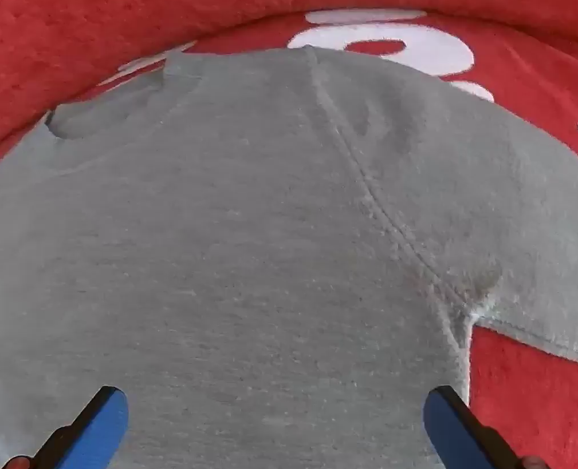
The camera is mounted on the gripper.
In this photo, of the spot at (174, 228) and the spot at (320, 461), the one closer to the camera is the spot at (320, 461).
The camera's distance to the spot at (385, 456) comes out to 0.15 m.
Along the camera's viewing axis, the spot at (316, 82) is 0.23 m out.
